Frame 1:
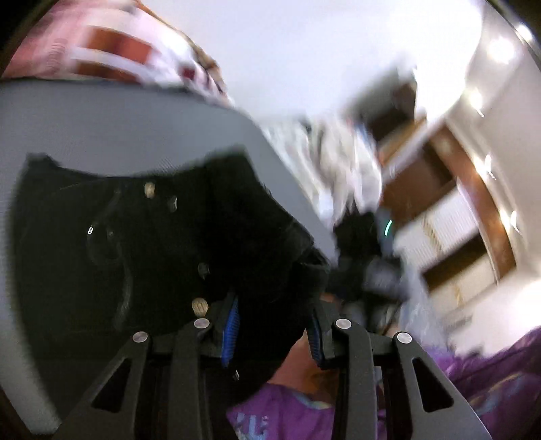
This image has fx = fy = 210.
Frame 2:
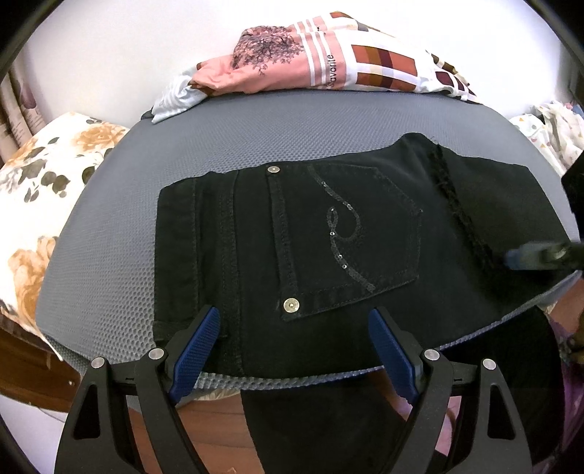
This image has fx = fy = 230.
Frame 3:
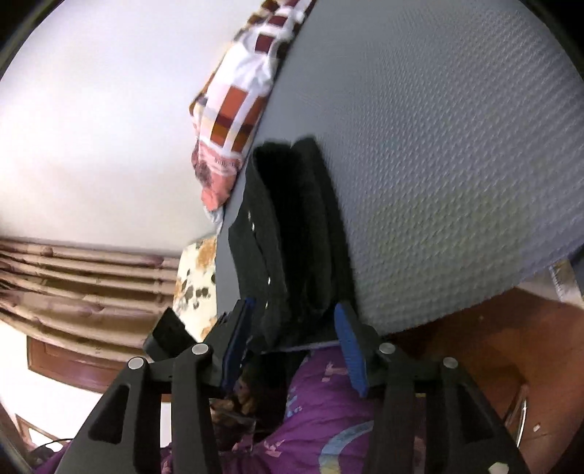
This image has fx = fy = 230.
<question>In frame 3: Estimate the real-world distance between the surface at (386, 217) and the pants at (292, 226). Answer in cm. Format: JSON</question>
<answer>{"estimate_cm": 8.1}</answer>
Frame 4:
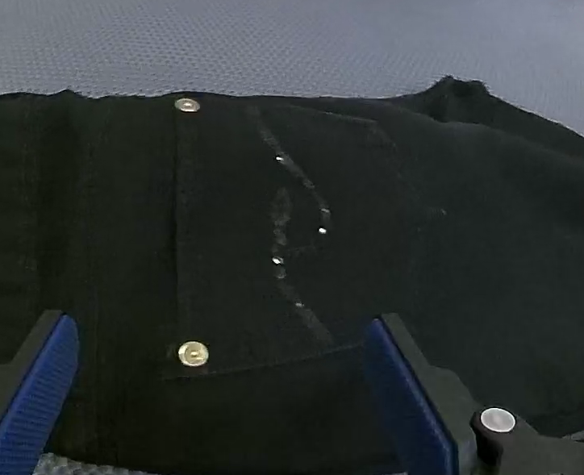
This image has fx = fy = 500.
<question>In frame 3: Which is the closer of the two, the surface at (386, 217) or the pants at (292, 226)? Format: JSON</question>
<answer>{"estimate": "surface at (386, 217)"}</answer>
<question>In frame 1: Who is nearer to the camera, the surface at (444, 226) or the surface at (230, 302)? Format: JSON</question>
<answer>{"estimate": "surface at (230, 302)"}</answer>
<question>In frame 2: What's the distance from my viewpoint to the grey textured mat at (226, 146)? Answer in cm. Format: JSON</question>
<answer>{"estimate_cm": 29.3}</answer>
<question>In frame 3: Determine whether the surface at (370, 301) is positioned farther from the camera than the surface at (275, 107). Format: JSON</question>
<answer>{"estimate": false}</answer>
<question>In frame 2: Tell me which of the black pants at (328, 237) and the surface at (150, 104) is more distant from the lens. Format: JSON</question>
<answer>{"estimate": "surface at (150, 104)"}</answer>
